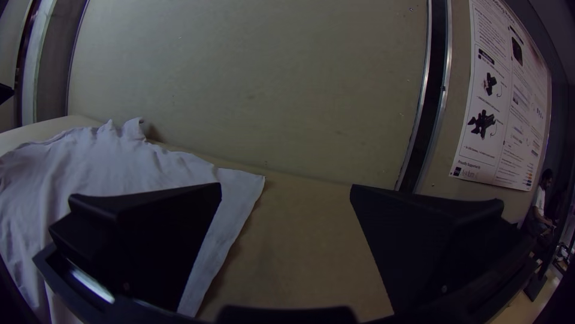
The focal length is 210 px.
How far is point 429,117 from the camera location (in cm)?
53.4

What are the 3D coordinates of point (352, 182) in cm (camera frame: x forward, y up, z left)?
(58.0, -13.6, -19.6)

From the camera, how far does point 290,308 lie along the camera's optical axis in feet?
0.54

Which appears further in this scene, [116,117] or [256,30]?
[116,117]

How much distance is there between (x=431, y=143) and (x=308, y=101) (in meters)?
0.42

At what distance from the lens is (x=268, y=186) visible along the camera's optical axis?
45.9cm

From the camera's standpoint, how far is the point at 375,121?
0.55 m

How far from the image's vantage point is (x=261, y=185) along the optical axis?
0.44 m

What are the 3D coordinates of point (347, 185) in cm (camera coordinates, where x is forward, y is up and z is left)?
(56.5, -14.0, -17.4)

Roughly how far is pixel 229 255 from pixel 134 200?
224 millimetres

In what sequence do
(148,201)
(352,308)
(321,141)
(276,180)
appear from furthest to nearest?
(321,141), (276,180), (352,308), (148,201)

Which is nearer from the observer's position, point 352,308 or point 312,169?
point 352,308

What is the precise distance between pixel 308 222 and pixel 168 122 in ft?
1.66

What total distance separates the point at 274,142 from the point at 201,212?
1.599ft

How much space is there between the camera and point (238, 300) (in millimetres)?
162

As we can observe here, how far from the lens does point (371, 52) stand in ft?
1.70

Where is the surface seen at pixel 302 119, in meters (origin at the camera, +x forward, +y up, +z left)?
(0.556, 0.048, -0.044)

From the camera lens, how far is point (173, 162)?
17.54 inches

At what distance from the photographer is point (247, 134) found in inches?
22.36

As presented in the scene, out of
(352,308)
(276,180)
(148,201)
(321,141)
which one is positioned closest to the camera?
(148,201)

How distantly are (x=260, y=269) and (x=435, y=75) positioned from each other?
0.69m

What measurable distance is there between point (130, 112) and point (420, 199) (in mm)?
790

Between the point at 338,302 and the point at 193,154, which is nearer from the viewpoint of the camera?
the point at 338,302
